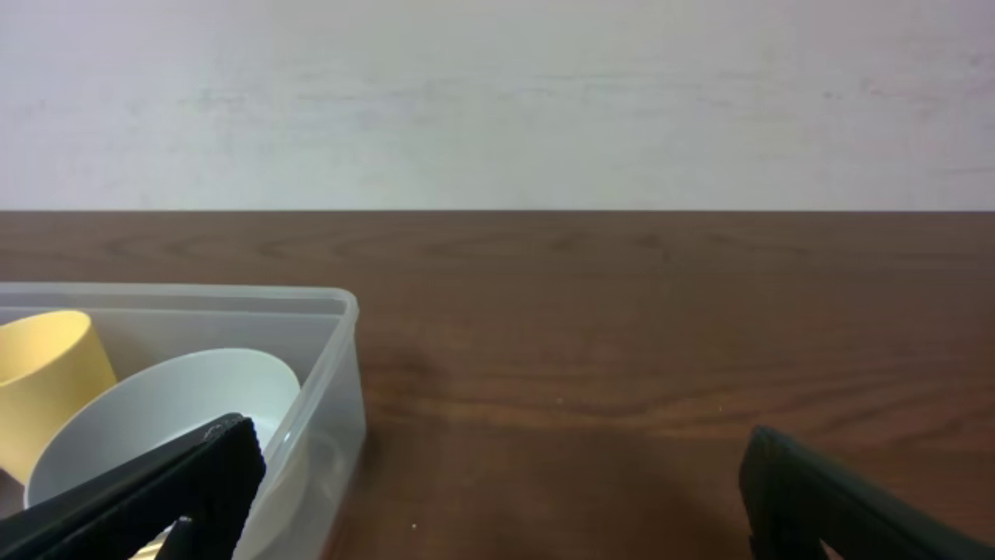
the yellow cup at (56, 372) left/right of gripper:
left
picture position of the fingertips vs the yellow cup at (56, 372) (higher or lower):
lower
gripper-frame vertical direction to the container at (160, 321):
down
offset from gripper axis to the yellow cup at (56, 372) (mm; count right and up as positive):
(-227, -81)
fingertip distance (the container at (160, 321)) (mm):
280
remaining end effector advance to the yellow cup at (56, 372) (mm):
141
